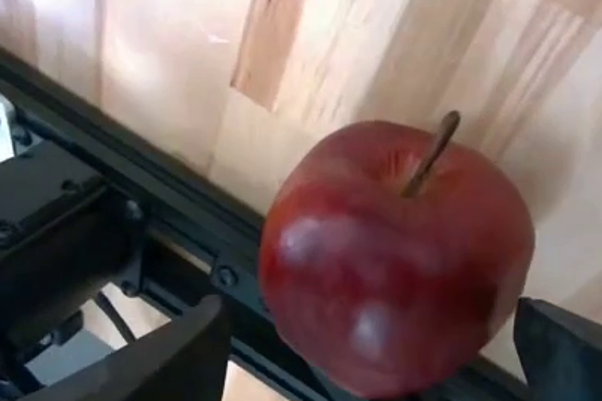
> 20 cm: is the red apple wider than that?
nope
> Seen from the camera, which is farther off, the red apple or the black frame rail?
black frame rail
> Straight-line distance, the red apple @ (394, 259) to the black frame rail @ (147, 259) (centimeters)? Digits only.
14.0
